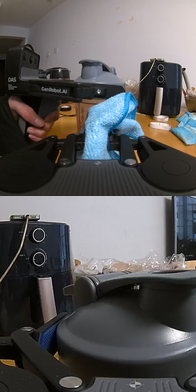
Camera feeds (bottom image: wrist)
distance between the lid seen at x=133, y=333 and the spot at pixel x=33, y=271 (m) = 0.455
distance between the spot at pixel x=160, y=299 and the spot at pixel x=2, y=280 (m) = 0.466
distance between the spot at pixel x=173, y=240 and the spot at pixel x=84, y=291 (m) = 1.525
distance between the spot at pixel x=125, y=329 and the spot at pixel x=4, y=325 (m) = 0.489
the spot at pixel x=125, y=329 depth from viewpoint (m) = 0.093
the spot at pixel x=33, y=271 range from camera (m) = 0.508
